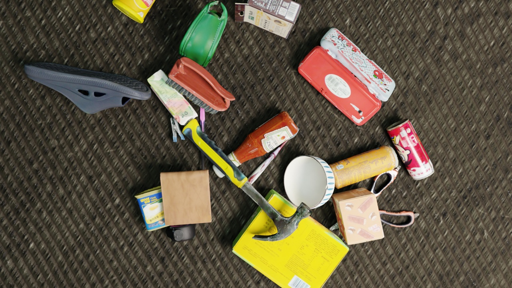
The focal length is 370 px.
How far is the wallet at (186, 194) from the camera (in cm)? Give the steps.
Edge pixels: (185, 171), (185, 224)
Real size across the line of sight ≈ 11.2 cm
Apparent size = 224 - 171 = 53 px
Depth = focal length * real size / apparent size = 370 * 11.2 / 53 = 78.2 cm
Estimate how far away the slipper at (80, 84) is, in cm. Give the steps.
Edge pixels: (25, 72), (151, 95)
Real size across the line of sight ≈ 27.4 cm
Apparent size = sqrt((151 - 25)^2 + (95 - 72)^2) = 128 px
Depth = focal length * real size / apparent size = 370 * 27.4 / 128 = 79.2 cm
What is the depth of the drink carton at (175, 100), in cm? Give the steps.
Edge pixels: (152, 74), (189, 120)
Real size across the line of sight ≈ 13.0 cm
Apparent size = sqrt((189 - 152)^2 + (120 - 74)^2) = 59 px
Depth = focal length * real size / apparent size = 370 * 13.0 / 59 = 81.5 cm
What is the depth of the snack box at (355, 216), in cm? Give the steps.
Edge pixels: (352, 189), (363, 242)
Real size across the line of sight ≈ 11.8 cm
Apparent size = sqrt((363 - 352)^2 + (242 - 189)^2) = 54 px
Depth = focal length * real size / apparent size = 370 * 11.8 / 54 = 80.9 cm
